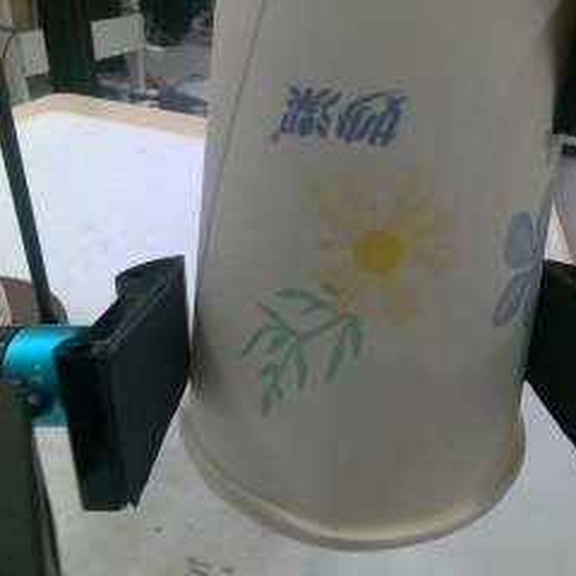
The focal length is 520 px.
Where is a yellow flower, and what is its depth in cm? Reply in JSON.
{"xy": [385, 246], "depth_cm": 7.4}
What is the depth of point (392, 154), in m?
0.07
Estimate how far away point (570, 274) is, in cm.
9.3
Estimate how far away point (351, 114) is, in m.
0.07
